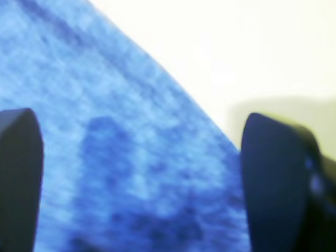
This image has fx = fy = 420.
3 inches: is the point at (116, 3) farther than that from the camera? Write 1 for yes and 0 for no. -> 1
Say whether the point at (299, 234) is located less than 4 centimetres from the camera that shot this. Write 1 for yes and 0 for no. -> 0
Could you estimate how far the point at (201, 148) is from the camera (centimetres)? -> 15.5 centimetres from the camera.
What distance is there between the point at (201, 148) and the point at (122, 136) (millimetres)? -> The distance is about 30 millimetres.
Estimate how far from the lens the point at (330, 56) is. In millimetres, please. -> 147 millimetres.
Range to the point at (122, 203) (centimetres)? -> Somewhere near 15.9 centimetres.
